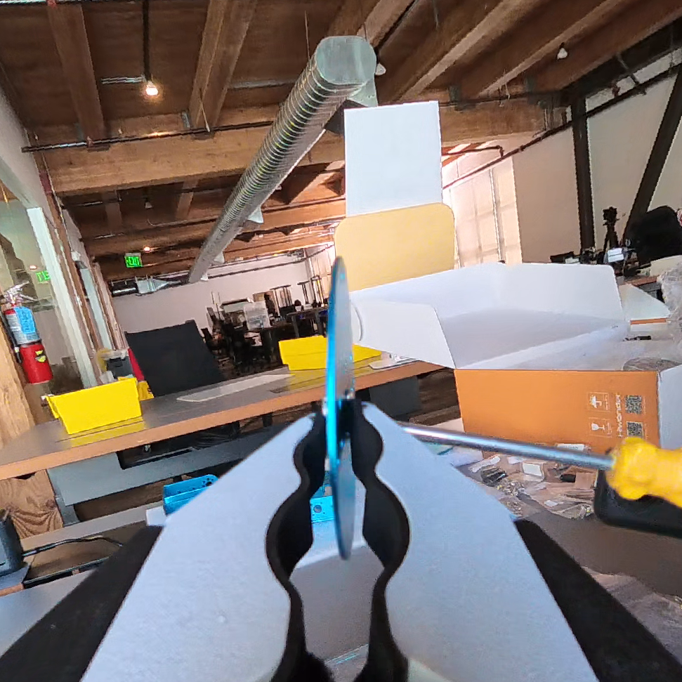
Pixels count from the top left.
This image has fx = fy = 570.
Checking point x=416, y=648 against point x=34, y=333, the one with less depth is point x=416, y=648.
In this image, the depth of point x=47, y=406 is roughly 9.4 feet.
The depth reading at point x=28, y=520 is 7.8 feet.
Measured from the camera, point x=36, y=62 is 18.7 feet away.
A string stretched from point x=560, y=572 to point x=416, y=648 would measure 0.1 feet.
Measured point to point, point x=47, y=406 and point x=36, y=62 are 13.3 feet apart.
